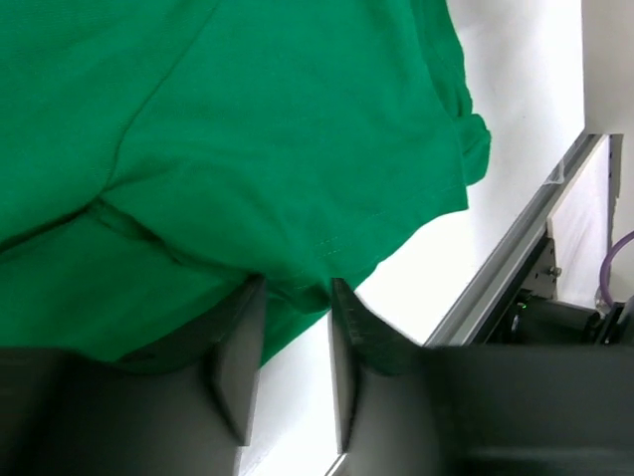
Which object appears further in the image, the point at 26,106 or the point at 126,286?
the point at 126,286

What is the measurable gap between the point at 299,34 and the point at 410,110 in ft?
0.26

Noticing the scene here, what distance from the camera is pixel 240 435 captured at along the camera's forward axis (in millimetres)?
125

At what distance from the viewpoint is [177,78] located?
12.8 centimetres

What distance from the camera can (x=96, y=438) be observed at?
0.05 meters

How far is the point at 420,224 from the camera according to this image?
0.734 ft

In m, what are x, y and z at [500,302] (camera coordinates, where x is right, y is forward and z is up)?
(0.159, 0.339, -0.056)

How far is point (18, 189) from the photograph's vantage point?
101 mm

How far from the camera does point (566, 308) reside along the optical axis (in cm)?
32.5

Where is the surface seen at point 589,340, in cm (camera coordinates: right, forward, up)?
(20.8, 29.7, -7.8)

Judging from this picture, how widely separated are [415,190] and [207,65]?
126 millimetres

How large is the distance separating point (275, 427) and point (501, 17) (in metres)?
0.30

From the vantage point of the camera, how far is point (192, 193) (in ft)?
0.43

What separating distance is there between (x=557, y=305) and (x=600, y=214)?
10.88 inches

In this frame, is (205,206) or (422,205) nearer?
(205,206)

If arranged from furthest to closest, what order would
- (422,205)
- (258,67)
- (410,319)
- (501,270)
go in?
(501,270)
(410,319)
(422,205)
(258,67)

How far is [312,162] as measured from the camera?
6.93 inches

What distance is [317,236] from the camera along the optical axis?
175 mm

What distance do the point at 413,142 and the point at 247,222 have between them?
4.45 inches

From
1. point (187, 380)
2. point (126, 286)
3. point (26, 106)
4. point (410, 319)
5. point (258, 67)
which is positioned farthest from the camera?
point (410, 319)

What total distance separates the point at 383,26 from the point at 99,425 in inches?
7.98

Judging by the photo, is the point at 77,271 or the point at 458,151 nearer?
the point at 77,271

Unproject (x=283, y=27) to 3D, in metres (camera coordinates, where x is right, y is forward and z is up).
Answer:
(-0.013, 0.154, 0.083)
